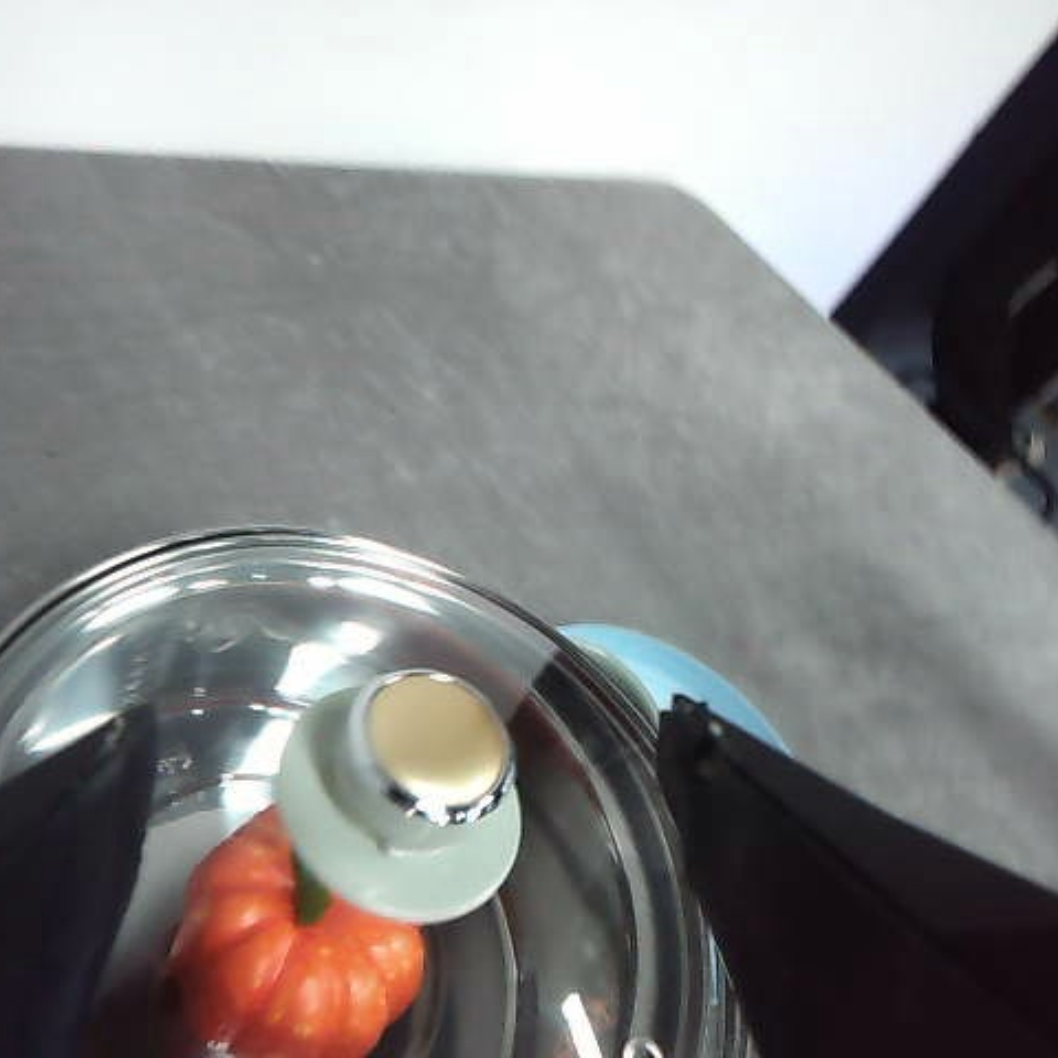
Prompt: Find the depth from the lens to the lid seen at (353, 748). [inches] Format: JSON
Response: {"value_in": 9.7}

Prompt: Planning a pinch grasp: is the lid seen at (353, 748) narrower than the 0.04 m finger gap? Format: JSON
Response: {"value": false}

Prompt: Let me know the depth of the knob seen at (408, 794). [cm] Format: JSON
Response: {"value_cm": 24.1}

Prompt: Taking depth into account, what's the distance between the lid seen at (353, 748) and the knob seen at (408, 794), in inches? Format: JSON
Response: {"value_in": 0.7}

